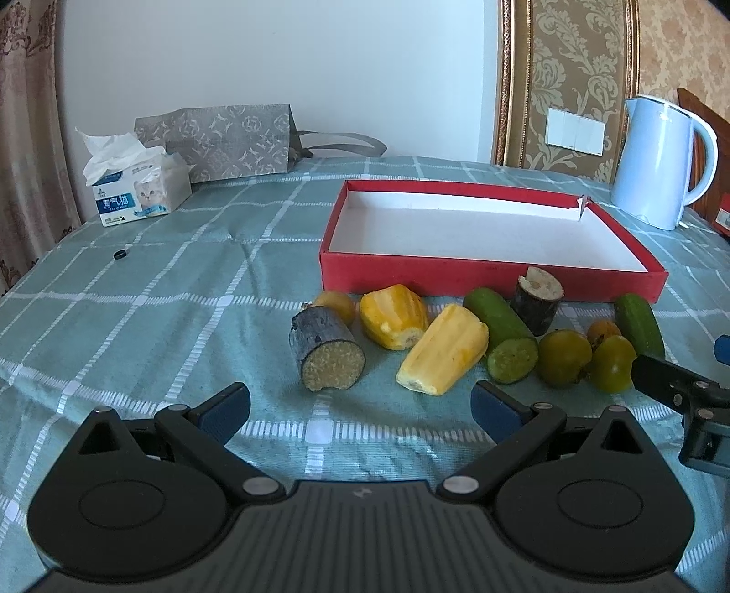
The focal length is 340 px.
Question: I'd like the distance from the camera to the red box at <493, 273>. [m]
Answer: ~0.228 meters

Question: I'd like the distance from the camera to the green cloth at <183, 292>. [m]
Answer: ~0.258 meters

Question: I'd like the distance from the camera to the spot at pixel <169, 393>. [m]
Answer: ~0.175 meters

